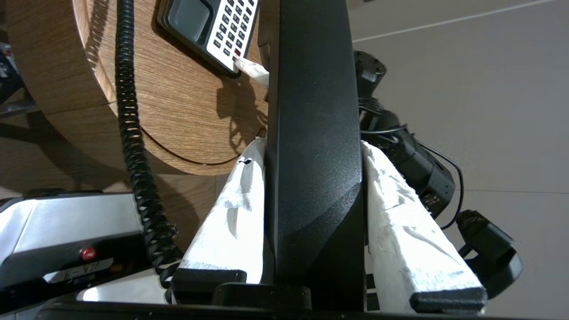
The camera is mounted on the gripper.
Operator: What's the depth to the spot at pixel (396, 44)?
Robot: 98.5 cm
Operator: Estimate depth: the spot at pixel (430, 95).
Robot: 92.7 cm
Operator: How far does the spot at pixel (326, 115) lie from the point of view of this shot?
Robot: 10.5 cm
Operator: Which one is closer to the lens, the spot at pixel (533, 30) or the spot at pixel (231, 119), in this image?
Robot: The spot at pixel (231, 119)
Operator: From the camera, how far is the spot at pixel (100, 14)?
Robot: 31.5 cm
